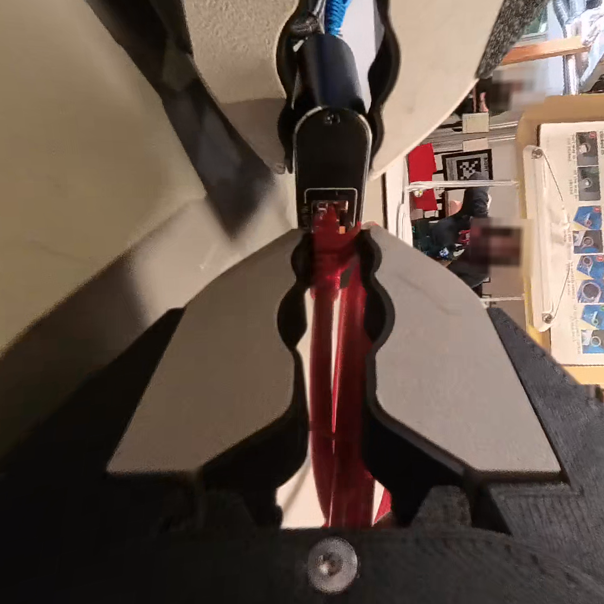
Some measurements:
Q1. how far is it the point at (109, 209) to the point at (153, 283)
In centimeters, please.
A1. 2.3 centimetres.

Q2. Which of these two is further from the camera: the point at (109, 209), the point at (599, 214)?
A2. The point at (599, 214).

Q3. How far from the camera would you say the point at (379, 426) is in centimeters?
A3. 7.2 centimetres.

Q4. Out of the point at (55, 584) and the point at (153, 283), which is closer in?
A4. The point at (55, 584).

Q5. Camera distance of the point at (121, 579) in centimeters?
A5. 5.4 centimetres.

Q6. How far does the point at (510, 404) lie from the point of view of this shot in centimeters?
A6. 7.2 centimetres.

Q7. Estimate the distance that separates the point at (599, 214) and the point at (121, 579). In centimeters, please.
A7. 57.1 centimetres.

